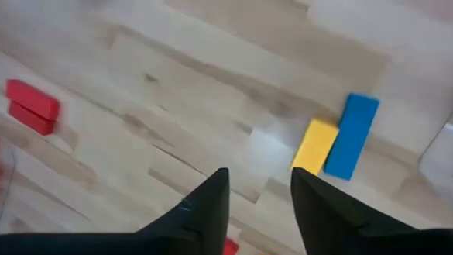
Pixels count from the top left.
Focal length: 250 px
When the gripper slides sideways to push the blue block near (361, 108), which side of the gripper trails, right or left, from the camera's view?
left
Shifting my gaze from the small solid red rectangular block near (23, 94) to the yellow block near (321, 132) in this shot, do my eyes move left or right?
right
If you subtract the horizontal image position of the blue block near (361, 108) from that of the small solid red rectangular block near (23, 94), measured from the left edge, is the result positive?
no
